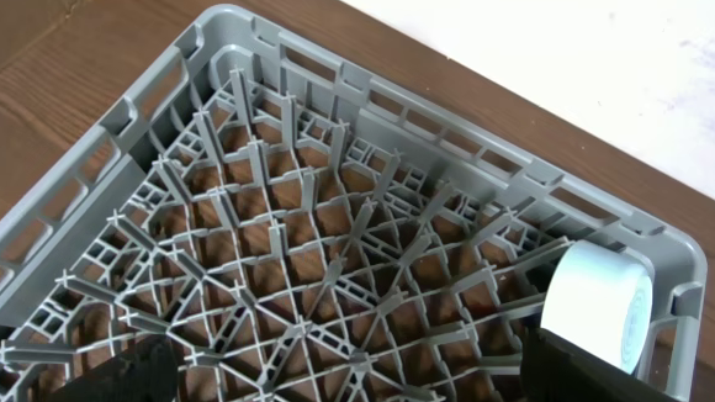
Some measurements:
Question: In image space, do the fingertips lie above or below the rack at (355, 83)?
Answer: In the image, the fingertips are below the rack at (355, 83).

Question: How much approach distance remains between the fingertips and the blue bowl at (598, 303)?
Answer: Approximately 16.6 cm.

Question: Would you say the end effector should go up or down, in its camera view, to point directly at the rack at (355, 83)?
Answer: The answer is up.

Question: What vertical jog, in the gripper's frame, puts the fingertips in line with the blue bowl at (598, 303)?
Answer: Shift 12.0 cm down.

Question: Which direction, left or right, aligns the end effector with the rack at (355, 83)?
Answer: Right, judging by the image.

